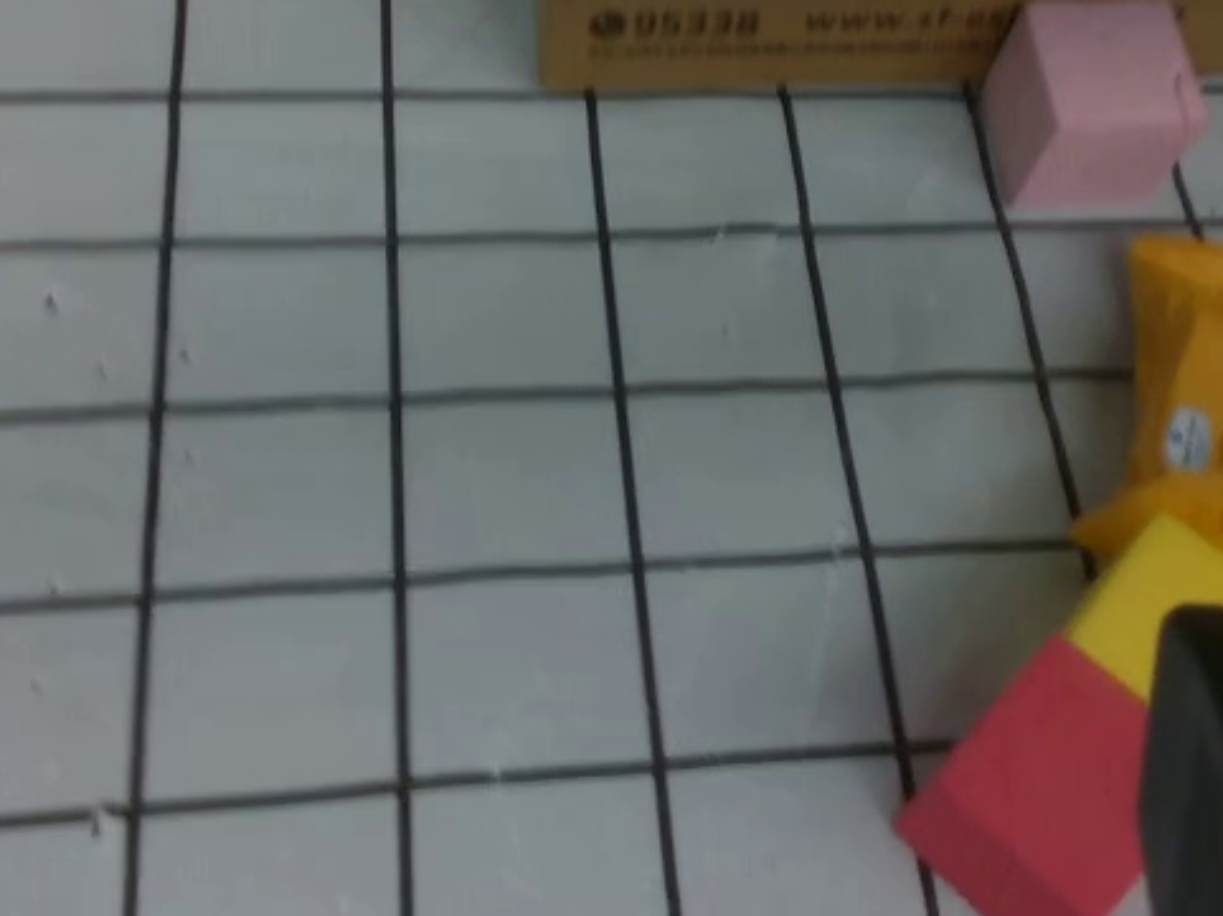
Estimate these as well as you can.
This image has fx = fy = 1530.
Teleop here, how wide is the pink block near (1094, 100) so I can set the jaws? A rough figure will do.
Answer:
5 centimetres.
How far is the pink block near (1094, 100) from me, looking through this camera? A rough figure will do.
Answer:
36 centimetres.
